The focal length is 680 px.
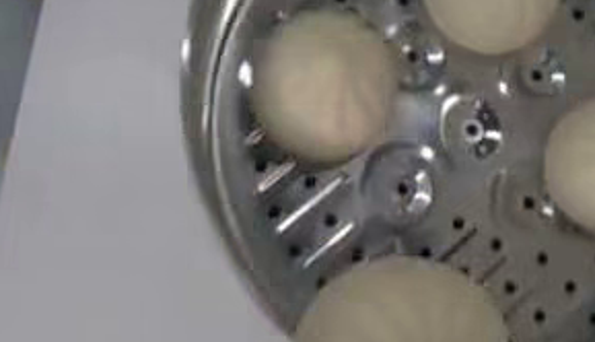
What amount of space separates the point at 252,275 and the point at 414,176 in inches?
4.17

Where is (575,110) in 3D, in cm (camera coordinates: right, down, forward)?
(15.6, -3.5, 37.0)

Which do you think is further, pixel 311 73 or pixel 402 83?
pixel 402 83

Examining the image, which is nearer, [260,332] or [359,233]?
[359,233]

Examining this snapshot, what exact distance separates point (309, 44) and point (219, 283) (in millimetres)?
230

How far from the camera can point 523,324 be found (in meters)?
0.362

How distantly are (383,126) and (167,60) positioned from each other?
0.235m

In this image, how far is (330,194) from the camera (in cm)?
36.7

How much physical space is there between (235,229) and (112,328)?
7.98 inches

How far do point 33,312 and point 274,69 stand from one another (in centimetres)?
27.6

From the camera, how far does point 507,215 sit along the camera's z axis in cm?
37.1

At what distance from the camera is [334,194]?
36.7 centimetres

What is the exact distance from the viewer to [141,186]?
1.691 ft

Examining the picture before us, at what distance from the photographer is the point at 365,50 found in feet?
1.109

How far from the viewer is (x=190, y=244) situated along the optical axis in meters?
0.509

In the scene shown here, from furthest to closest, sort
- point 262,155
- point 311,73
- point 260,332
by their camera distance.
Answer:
1. point 260,332
2. point 262,155
3. point 311,73

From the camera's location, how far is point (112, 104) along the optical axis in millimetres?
526

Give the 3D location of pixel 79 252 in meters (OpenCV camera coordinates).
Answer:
(-0.153, 0.059, 0.506)

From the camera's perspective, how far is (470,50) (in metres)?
0.381

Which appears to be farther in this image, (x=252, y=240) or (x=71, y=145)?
(x=71, y=145)

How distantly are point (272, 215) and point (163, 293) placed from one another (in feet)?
0.567

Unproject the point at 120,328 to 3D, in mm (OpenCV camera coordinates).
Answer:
(-124, 112, 496)

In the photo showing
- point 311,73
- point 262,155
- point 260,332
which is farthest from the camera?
point 260,332
